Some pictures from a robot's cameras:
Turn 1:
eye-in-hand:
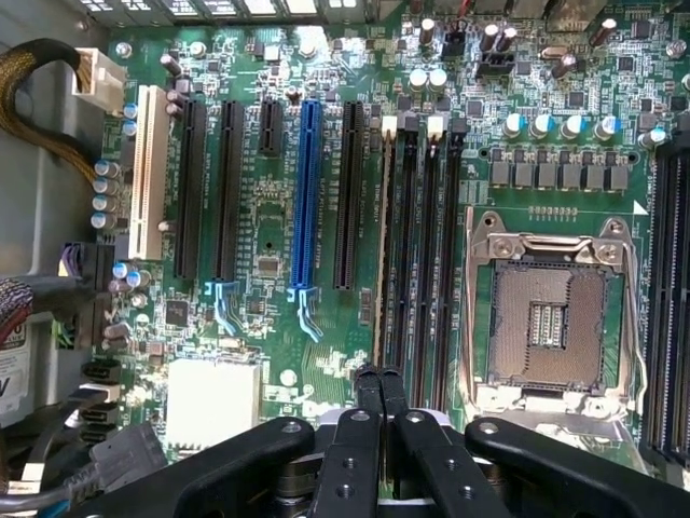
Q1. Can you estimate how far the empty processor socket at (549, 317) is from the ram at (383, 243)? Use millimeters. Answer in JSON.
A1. {"answer_mm": 84}

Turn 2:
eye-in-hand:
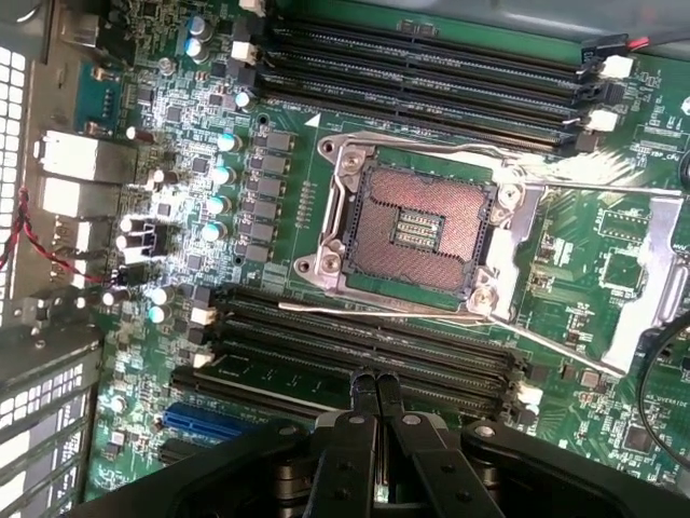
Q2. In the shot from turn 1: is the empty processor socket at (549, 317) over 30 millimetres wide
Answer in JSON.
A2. {"answer": true}

